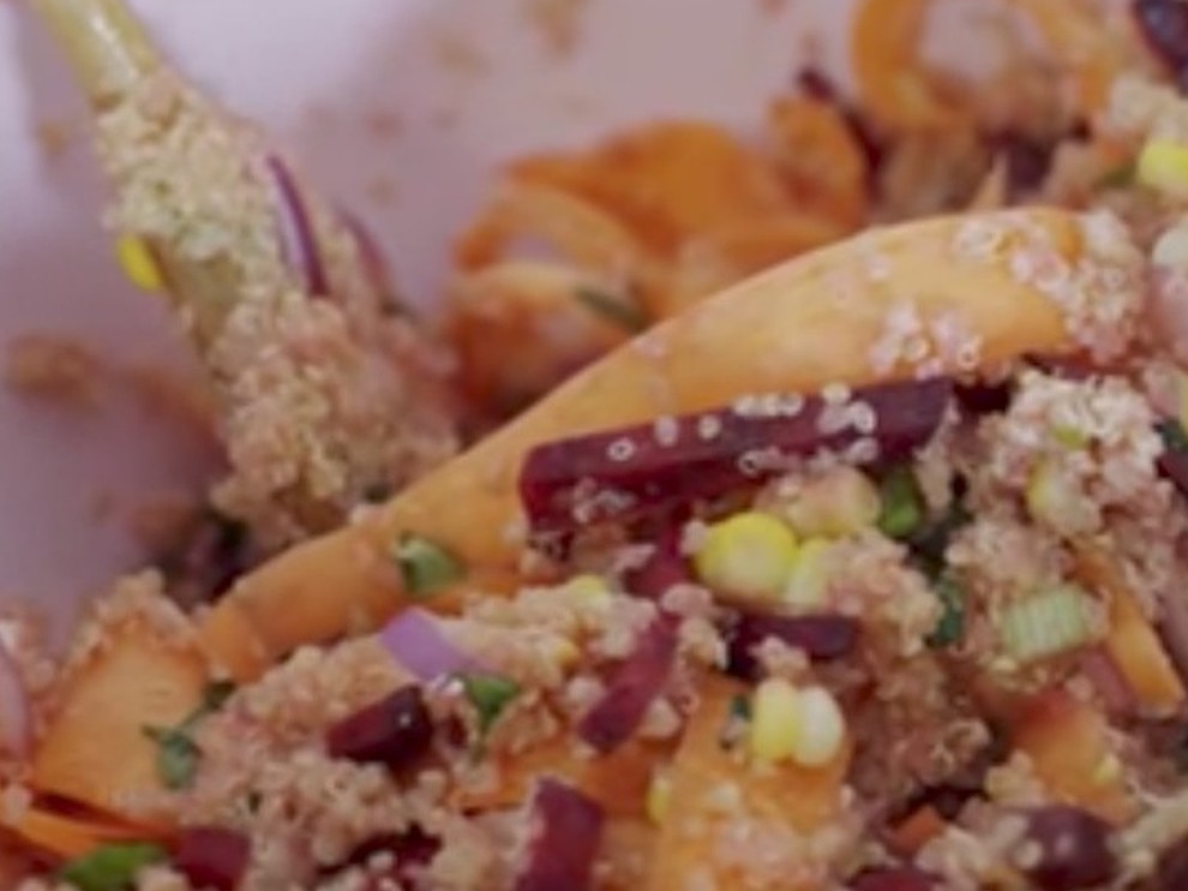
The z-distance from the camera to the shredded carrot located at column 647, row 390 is 39.1 cm.
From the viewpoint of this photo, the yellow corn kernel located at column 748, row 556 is 37.1 cm away.
